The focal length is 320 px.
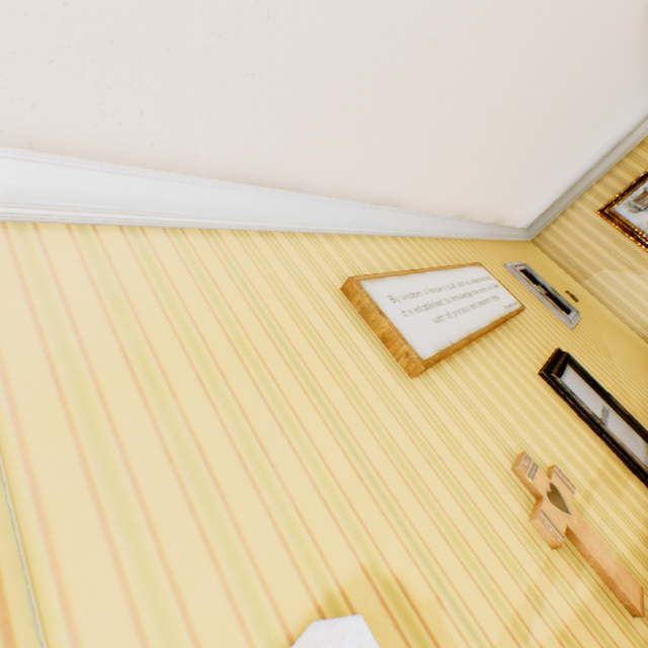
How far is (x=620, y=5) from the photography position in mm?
2361

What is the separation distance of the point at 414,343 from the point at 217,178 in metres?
1.25

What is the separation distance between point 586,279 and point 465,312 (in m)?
5.21

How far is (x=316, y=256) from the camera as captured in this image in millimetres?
1824

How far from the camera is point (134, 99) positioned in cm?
115

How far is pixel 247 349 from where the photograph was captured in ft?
3.80

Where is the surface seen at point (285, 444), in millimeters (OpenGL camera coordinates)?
(-120, -371, -994)

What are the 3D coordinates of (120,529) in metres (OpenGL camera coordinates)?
(-0.43, -0.43, -0.69)

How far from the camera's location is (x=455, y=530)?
3.62 ft

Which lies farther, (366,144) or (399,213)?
(399,213)

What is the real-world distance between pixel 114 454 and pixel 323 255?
4.59 feet

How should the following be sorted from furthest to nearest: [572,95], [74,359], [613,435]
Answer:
[572,95]
[613,435]
[74,359]

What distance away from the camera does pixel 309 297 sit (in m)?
1.54

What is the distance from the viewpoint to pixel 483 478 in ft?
4.39

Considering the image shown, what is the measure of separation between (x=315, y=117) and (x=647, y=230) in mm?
6213

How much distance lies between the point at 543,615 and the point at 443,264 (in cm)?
232

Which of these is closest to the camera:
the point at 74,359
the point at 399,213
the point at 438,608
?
the point at 74,359

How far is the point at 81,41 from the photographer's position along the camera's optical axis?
97cm

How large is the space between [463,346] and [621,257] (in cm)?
552

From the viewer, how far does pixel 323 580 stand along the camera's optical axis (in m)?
0.81

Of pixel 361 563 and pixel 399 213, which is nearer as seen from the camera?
pixel 361 563

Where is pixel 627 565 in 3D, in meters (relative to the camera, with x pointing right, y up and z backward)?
(1.34, -1.07, -1.44)

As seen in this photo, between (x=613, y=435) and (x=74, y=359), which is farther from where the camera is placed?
(x=613, y=435)
